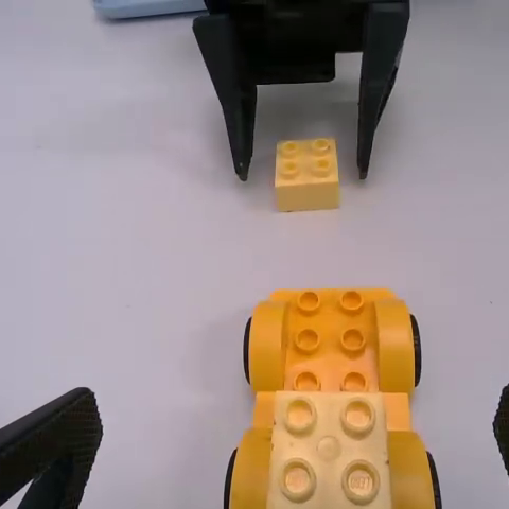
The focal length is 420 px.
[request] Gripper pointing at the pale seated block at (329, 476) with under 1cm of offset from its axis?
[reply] No
